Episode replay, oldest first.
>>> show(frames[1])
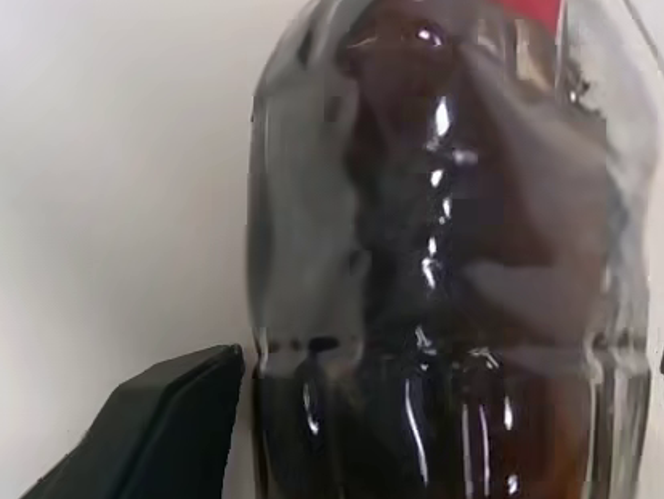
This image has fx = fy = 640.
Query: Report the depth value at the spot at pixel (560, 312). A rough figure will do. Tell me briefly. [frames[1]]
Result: The spot at pixel (560, 312) sits about 78 mm away.
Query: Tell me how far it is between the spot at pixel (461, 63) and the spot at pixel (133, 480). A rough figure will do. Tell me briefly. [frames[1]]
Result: 60 mm or so.
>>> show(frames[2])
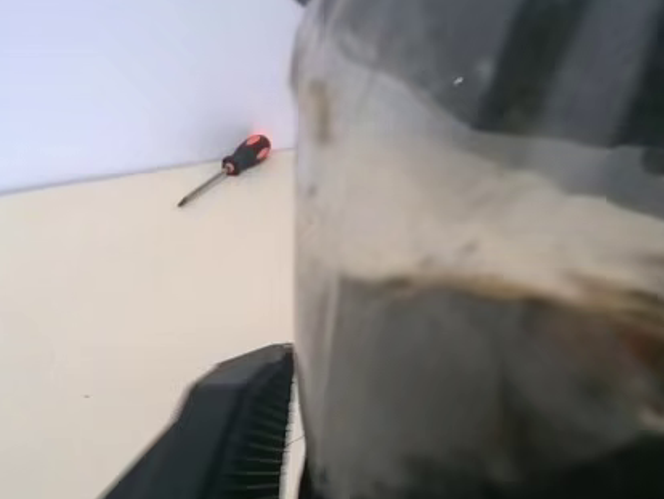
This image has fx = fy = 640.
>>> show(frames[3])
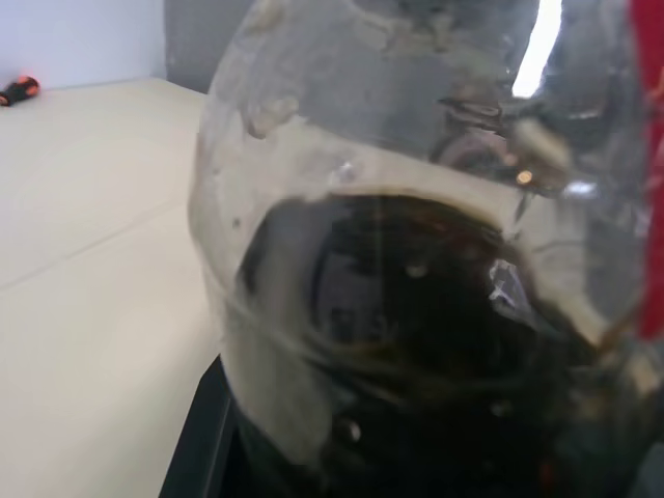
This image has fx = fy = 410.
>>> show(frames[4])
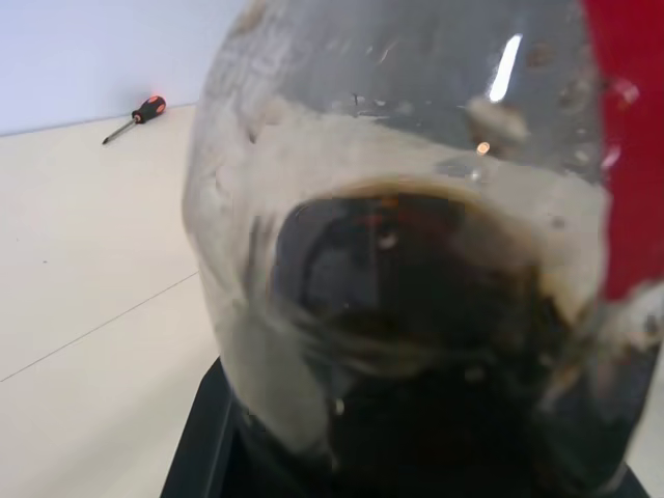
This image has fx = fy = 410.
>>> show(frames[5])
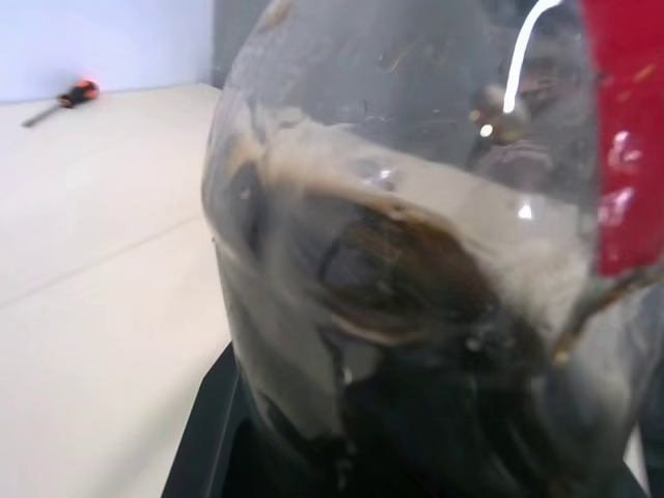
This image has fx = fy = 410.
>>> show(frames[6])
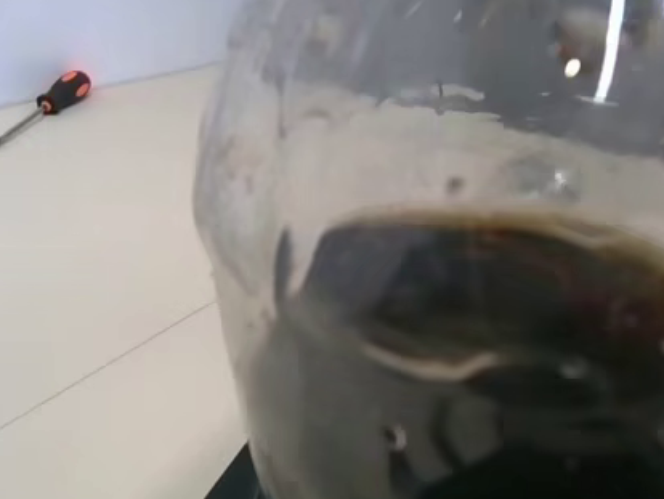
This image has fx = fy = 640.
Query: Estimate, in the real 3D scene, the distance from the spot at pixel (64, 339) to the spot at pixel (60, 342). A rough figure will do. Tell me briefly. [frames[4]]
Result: approx 3 mm
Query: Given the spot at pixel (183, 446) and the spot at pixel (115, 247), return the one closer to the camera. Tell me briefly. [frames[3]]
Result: It looks like the spot at pixel (183, 446) is nearer.
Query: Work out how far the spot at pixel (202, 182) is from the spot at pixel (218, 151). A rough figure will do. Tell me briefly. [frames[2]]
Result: Roughly 85 mm in a straight line.
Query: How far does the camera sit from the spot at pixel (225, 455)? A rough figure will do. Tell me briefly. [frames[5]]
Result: Its depth is about 61 mm.
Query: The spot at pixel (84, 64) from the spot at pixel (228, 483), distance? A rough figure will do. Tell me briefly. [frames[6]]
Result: approx 697 mm
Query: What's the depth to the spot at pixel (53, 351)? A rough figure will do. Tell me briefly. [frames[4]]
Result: 252 mm from the camera.
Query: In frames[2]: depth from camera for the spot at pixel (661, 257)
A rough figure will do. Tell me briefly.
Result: 79 mm, roughly.
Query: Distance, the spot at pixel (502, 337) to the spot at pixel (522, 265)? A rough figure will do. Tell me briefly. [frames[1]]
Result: Best guess: 10 mm.
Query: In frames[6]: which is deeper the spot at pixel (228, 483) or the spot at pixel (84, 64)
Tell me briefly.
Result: Farther: the spot at pixel (84, 64)
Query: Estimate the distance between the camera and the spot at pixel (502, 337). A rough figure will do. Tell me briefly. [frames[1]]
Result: 73 mm or so.
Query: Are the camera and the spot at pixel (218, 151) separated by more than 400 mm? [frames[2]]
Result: yes
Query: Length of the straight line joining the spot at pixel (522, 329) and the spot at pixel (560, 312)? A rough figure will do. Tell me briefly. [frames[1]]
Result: Approximately 7 mm.
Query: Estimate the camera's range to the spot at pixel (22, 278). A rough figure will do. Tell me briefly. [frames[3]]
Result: The depth is 296 mm.
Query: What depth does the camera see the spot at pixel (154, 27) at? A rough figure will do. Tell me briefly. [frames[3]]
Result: Approximately 806 mm.
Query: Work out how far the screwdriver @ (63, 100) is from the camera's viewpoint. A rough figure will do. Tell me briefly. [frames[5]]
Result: 572 mm from the camera.
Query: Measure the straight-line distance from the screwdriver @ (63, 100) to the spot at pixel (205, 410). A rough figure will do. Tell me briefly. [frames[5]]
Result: Close to 665 mm.
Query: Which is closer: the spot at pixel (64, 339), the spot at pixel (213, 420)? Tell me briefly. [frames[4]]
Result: Going with the spot at pixel (213, 420).
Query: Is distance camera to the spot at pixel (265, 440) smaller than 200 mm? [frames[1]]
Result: yes
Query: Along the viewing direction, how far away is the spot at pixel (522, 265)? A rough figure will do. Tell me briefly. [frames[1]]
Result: The spot at pixel (522, 265) sits about 77 mm away.
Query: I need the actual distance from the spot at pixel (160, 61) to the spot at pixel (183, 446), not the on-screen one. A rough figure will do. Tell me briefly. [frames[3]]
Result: approx 957 mm
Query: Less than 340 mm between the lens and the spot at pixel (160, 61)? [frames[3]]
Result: no
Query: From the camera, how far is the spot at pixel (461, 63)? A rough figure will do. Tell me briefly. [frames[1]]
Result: About 77 mm.
